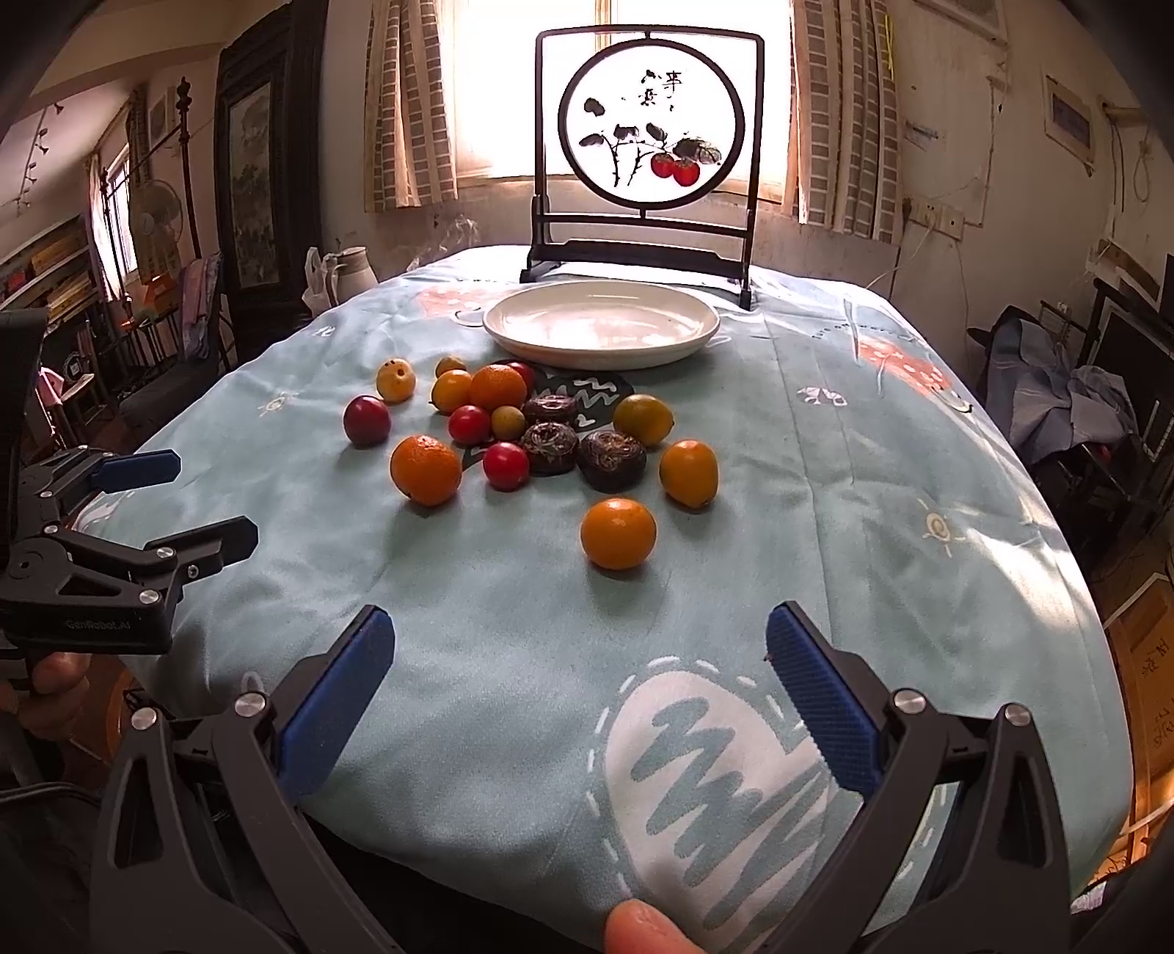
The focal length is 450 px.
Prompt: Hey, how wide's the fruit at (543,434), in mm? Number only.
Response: 36

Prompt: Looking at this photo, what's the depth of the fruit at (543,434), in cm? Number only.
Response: 30.6

